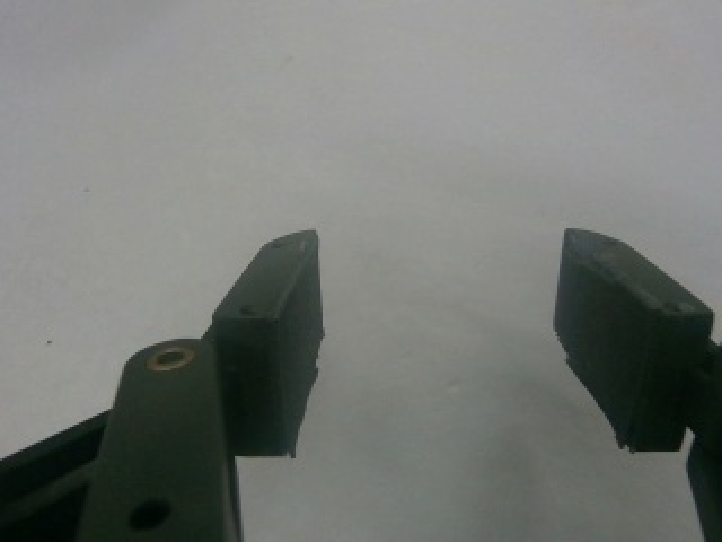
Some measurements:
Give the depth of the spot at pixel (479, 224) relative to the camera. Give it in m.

0.141 m.

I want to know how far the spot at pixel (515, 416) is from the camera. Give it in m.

0.113 m.

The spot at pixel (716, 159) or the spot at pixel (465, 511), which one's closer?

The spot at pixel (465, 511).

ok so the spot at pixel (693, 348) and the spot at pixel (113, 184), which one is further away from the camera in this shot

The spot at pixel (113, 184).

